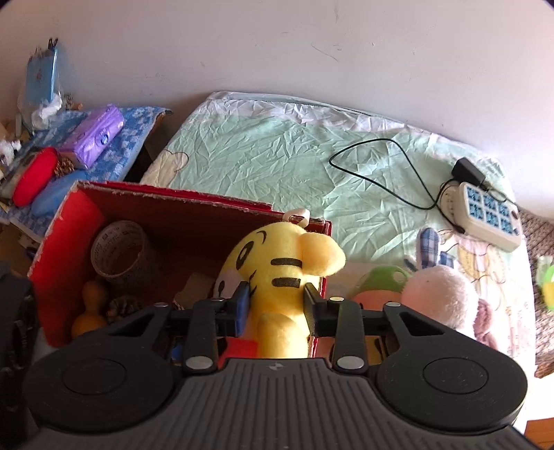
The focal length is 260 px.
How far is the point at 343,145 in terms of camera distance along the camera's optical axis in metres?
0.467

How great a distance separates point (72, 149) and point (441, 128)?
834 mm

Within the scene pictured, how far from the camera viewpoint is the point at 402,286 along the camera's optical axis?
0.807ft

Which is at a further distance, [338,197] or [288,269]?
[338,197]

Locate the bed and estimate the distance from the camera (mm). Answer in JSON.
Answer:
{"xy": [277, 149], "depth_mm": 456}

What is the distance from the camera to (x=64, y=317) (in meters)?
0.224

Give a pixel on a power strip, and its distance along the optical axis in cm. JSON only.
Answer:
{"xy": [488, 215], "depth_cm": 35.1}

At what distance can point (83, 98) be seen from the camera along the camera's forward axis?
2.091 feet

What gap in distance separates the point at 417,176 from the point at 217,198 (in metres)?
0.375

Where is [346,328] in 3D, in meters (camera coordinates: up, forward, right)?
(-0.032, 0.074, 0.021)

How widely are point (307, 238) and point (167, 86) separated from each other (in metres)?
0.650

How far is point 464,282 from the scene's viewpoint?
0.593 feet

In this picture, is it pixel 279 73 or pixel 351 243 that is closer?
pixel 351 243

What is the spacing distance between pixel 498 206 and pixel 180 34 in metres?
0.773

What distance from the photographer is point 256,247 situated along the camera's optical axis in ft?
0.543

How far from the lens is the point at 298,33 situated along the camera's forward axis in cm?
41.4

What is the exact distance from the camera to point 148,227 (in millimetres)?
298

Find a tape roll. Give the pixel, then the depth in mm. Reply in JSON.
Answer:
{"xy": [121, 253], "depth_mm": 326}

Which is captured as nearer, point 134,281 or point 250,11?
point 134,281

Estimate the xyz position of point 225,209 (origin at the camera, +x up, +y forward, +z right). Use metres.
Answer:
(0.014, 0.227, -0.046)
